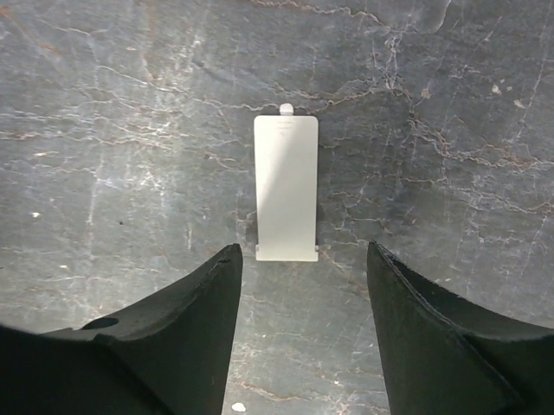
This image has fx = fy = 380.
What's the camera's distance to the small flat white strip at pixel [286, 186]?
151 mm
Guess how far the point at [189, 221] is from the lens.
161 mm
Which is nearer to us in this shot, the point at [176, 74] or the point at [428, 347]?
the point at [428, 347]
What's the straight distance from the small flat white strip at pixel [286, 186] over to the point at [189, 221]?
45 mm
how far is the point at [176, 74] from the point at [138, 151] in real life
34 mm
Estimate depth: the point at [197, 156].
150 mm
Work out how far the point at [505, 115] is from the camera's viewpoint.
133 mm
